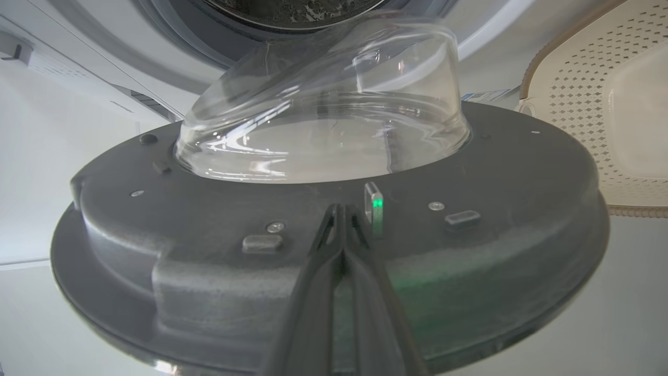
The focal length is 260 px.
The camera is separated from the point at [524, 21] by 29 centimeters.
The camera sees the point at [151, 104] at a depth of 41 centimeters.
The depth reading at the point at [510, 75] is 42 centimeters.
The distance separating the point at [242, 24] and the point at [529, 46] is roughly 39 centimeters.
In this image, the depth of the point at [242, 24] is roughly 33 centimeters.
